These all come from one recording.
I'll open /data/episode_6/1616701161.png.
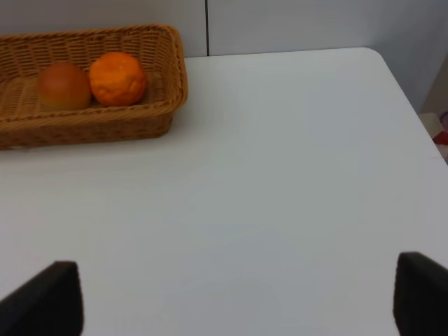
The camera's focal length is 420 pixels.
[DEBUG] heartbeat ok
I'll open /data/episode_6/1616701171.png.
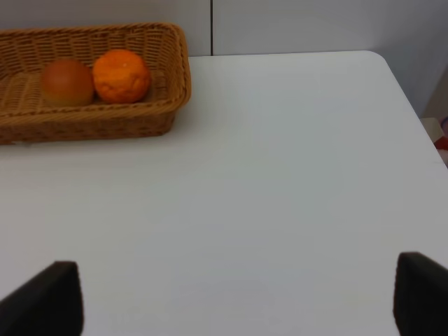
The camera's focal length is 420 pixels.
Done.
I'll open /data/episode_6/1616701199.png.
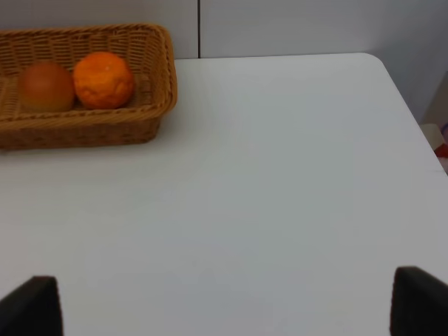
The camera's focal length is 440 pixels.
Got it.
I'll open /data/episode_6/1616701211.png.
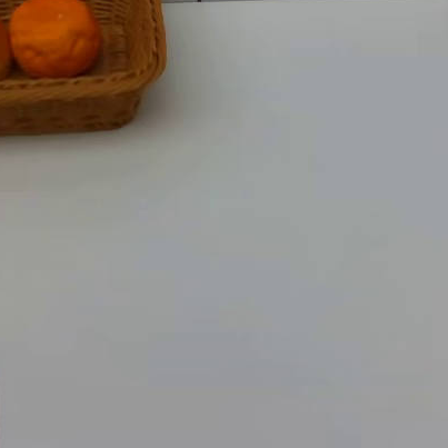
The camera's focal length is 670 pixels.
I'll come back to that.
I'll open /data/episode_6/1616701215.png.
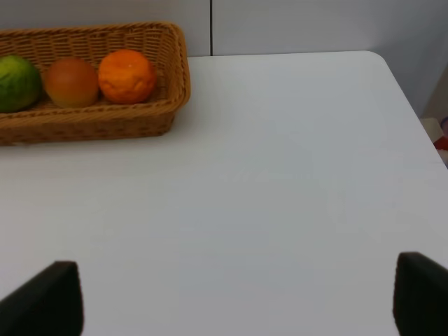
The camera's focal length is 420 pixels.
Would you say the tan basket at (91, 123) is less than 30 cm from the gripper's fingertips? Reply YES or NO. NO
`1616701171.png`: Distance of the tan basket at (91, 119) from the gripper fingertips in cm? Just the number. 39.1
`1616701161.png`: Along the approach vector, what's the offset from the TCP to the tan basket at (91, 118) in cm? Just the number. 35.4
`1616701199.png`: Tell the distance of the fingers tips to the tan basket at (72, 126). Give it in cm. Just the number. 39.3
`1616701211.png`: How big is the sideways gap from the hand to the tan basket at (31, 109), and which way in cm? left 14.1
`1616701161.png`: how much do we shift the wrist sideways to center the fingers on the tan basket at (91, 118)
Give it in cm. left 14.9
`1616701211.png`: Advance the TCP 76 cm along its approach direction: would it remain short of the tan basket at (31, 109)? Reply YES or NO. NO
